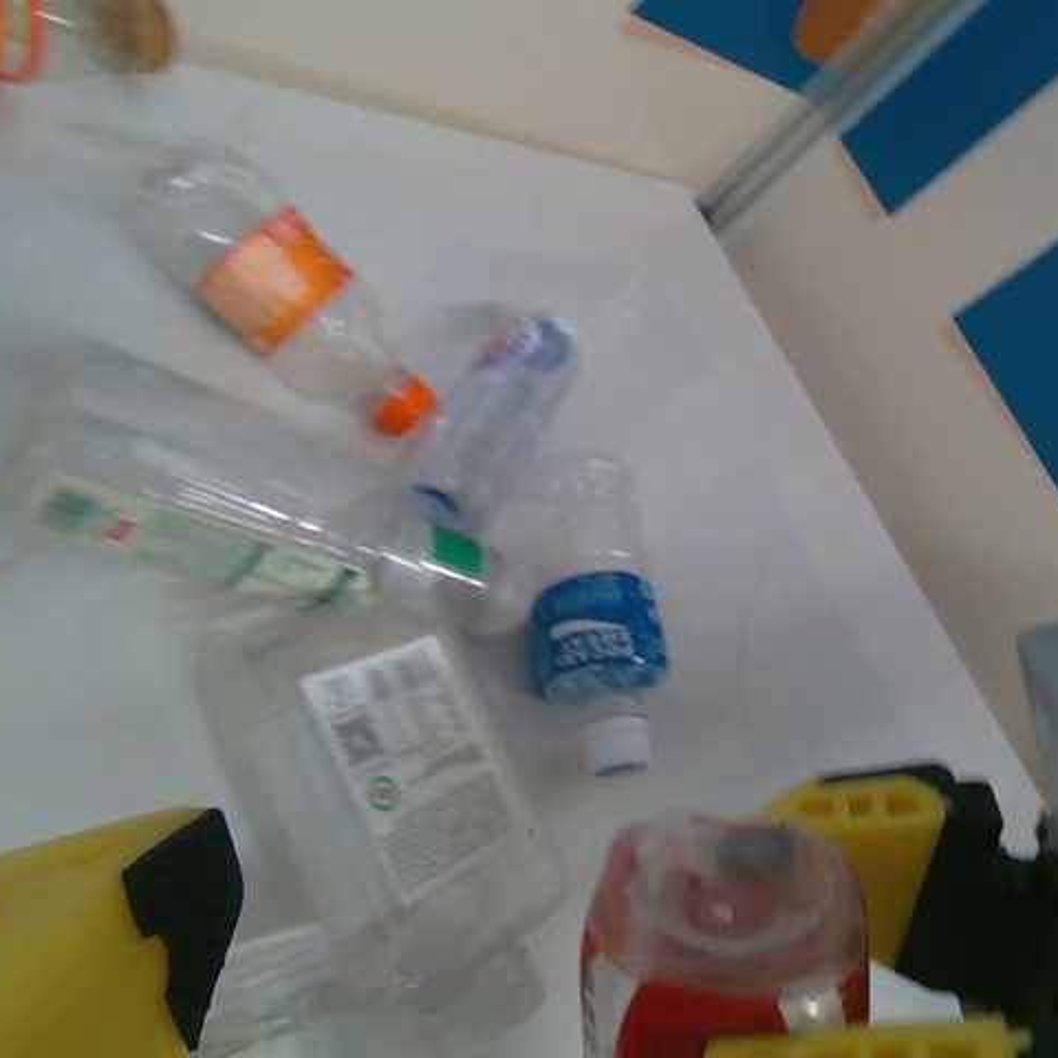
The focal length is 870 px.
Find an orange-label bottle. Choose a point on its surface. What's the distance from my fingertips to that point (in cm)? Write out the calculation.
Where the fingertips would meet: pixel (663, 850), depth ≈ 9.4 cm
Orange-label bottle: pixel (274, 281), depth ≈ 38.2 cm
Forward = object depth − fingertip depth = 38.2 − 9.4 = 28.8 cm
Right of the fingertips ≈ -16.8 cm
Down from the fingertips ≈ -14.4 cm
Straight-line distance = √(forward² + right² + down²) = √(28.8² + (-16.8)² + (-14.4)²) = 36.3 cm
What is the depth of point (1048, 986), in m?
0.205
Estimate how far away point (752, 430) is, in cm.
69.7
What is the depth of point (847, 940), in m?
0.194
